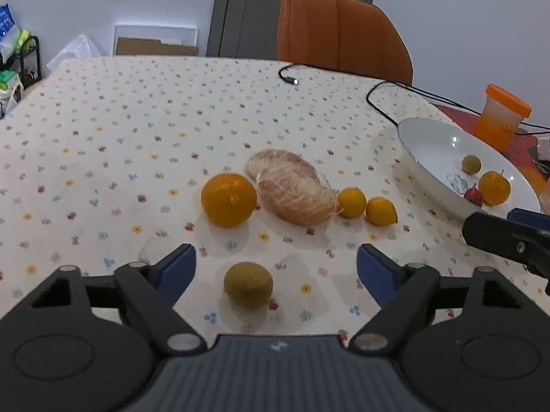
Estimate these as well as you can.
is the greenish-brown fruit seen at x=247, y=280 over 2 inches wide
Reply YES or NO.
NO

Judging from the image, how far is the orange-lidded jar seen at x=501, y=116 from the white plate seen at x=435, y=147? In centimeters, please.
22.5

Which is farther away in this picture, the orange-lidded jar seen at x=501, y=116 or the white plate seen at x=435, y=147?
orange-lidded jar

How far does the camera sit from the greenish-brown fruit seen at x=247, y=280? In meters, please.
0.168

